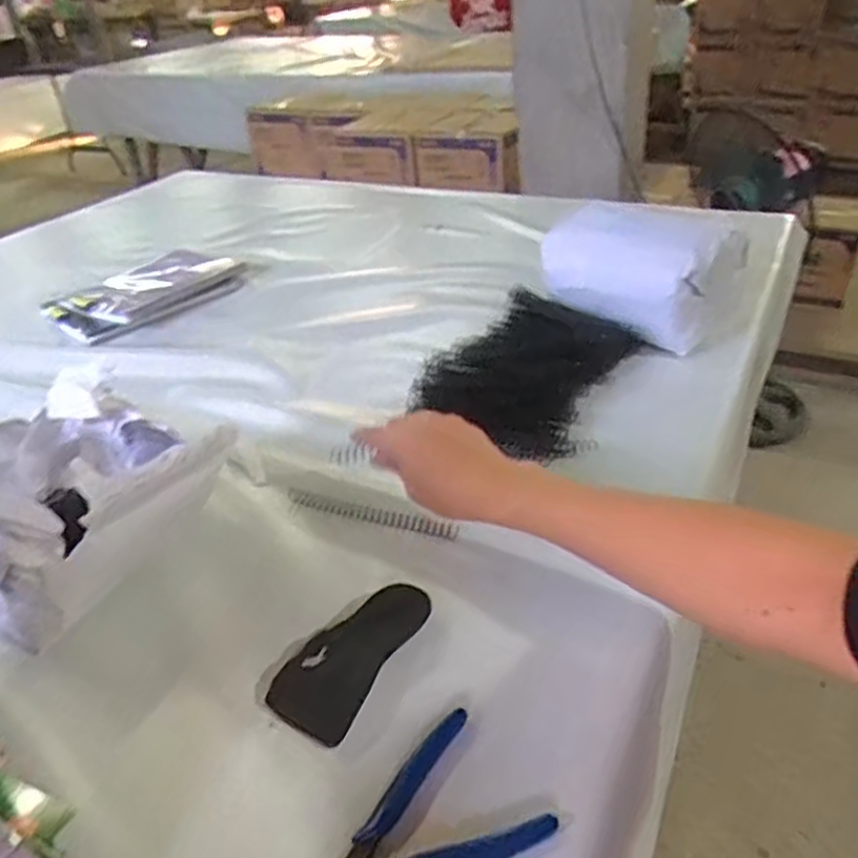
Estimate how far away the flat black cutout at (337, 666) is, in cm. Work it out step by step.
Opposite edges: (402, 583), (297, 731)
Actual size: about 11.7 cm
Size in the image = sqrt((402 - 297)^2 + (731 - 583)^2) = 181 px
Focal length: about 730 px
Depth = focal length * actual size / size in the image = 730 * 11.7 / 181 = 47.2 cm
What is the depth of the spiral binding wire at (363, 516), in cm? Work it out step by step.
Opposite edges: (286, 495), (458, 533)
Actual size: about 14.3 cm
Size in the image = sqrt((458 - 286)^2 + (533 - 495)^2) = 176 px
Depth = focal length * actual size / size in the image = 730 * 14.3 / 176 = 59.3 cm
